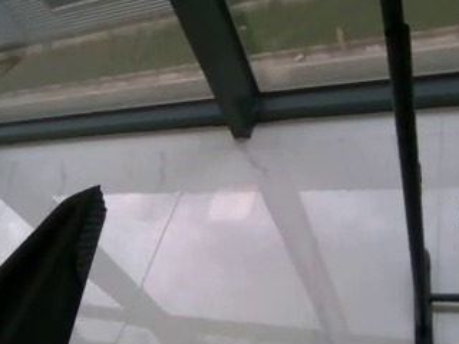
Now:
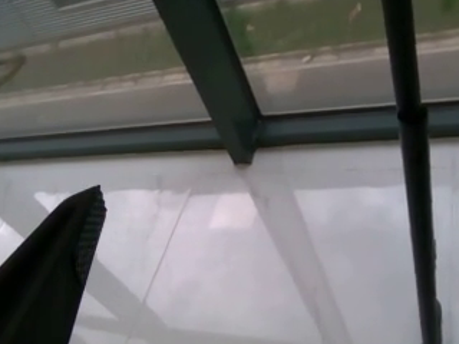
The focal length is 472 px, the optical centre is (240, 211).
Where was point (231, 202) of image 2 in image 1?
[231, 178]
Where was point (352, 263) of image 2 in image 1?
[347, 223]
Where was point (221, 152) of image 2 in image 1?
[222, 128]
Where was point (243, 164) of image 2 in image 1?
[243, 138]
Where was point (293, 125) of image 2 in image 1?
[290, 101]
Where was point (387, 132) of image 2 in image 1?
[379, 105]
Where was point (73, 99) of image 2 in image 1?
[79, 81]
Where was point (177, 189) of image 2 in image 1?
[180, 164]
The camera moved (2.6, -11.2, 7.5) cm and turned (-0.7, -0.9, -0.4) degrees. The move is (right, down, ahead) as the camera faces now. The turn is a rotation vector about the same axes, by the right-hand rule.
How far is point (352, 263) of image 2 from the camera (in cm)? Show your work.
In image 1: (347, 223)
Lens distortion: small
With the camera's turn undone = (347, 223) rotated by (0.7, 0.9, 0.4) degrees = (355, 218)
Parallax in y = 218 - 263 = -45 px
Pixels from centre = 218 - 211 = 7 px
Depth = (focal length * move down - pixels from centre * move ahead) / parallax = (472 * (-11.2) - 7 * 7.5) / (-45) = (-5286.4 - 52.5) / (-45) = -5338.9 / (-45) = 118.6 cm
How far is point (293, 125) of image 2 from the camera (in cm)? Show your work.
In image 1: (290, 101)
Lens distortion: small
With the camera's turn undone = (290, 101) rotated by (0.7, 0.9, 0.4) degrees = (298, 95)
Parallax in y = 95 - 125 = -30 px
Pixels from centre = 95 - 211 = -116 px
Depth = (focal length * move down - pixels from centre * move ahead) / parallax = (472 * (-11.2) - (-116) * 7.5) / (-30) = (-5286.4 - (-870)) / (-30) = -4416.4 / (-30) = 147.2 cm
